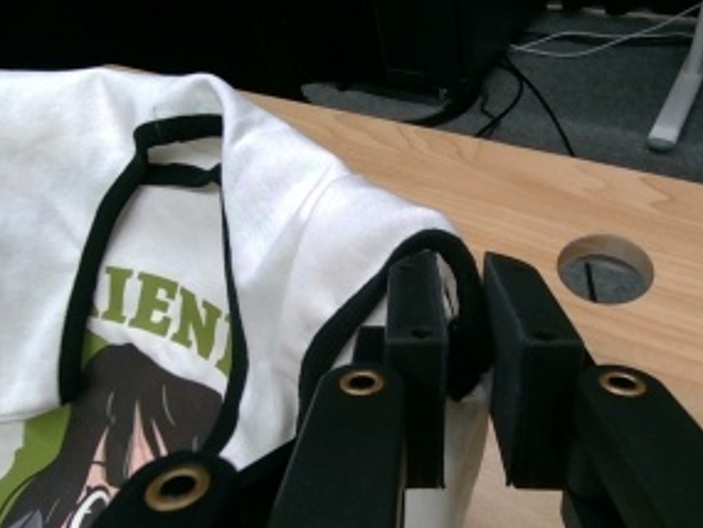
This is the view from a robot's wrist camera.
Looking at this photo, what's the depth of the spot at <566, 102>, in m? Answer: approx. 1.53 m
Of the two, the spot at <701, 127> and the spot at <600, 425>, which one is farther back? Answer: the spot at <701, 127>
Let me know the depth of the spot at <30, 252>. Report lengths in m. Answer: approx. 0.24 m
What's the depth to the spot at <117, 156>, in m? Answer: approx. 0.23 m
How far does the spot at <117, 156> sit from the spot at <615, 127>, in m? Answer: approx. 1.48 m
Let me know the depth of the spot at <615, 127>. Report lengths in m. Answer: approx. 1.41 m
Distance of the spot at <30, 252> relative to the spot at <566, 102>, in m? Answer: approx. 1.58 m
Tell me the distance from the viewpoint to the spot at <640, 60>. Report lengths in m. Answer: approx. 1.59 m
